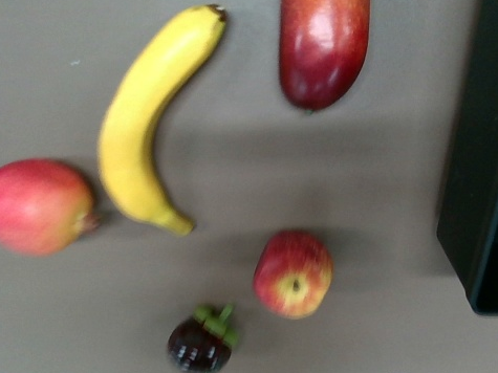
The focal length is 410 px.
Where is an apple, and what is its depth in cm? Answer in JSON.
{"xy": [295, 268], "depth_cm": 33.8}
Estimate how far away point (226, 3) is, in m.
0.310
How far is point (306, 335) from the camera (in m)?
0.435
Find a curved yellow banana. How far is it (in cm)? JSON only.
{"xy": [185, 43], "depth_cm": 29.1}
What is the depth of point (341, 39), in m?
0.272
